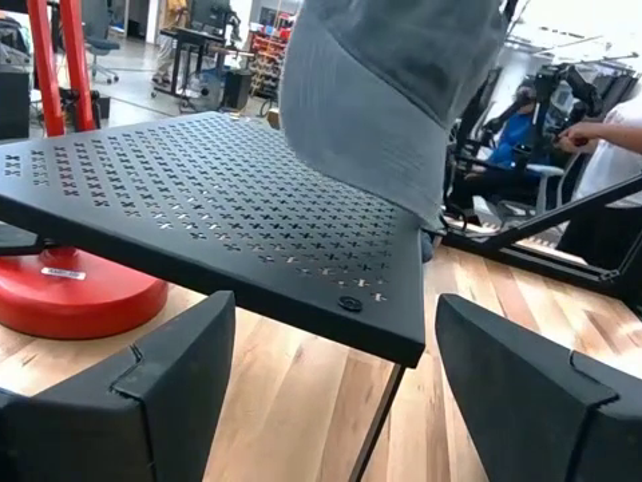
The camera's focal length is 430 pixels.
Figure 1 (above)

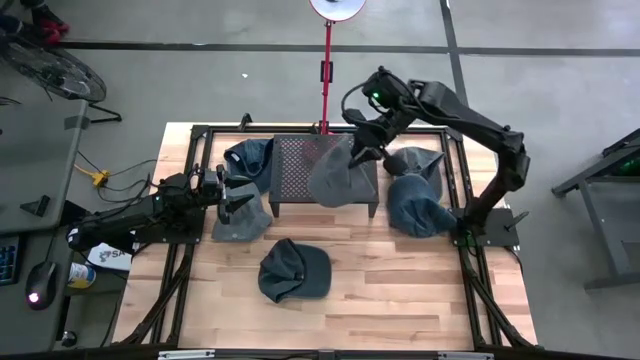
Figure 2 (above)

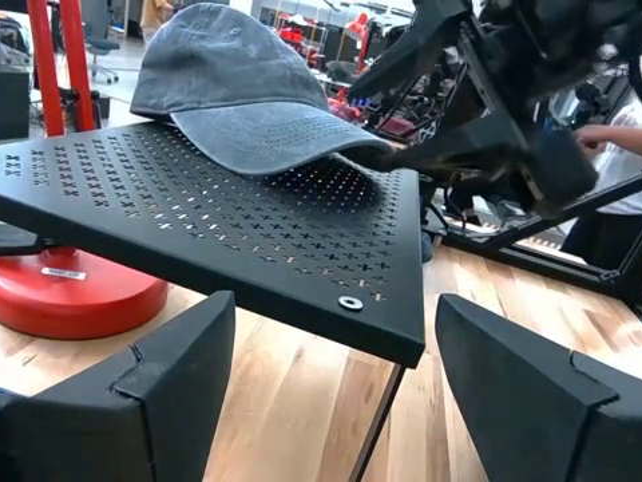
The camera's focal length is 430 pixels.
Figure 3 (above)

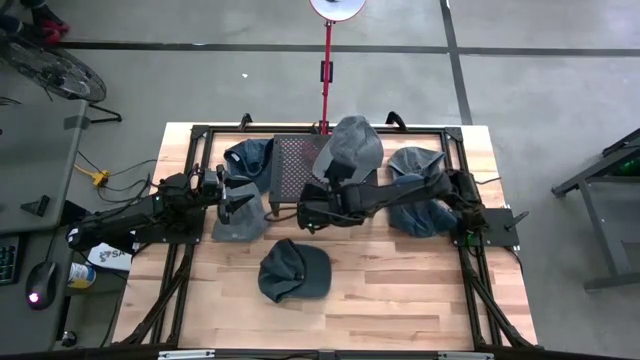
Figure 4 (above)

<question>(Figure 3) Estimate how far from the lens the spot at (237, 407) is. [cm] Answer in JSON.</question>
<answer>{"value_cm": 32.3}</answer>
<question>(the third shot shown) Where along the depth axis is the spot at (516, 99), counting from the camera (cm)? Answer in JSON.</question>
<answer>{"value_cm": 26.5}</answer>
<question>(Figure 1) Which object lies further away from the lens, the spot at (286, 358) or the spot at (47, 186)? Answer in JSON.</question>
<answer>{"value": "spot at (286, 358)"}</answer>
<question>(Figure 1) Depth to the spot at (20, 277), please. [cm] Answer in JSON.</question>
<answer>{"value_cm": 34.7}</answer>
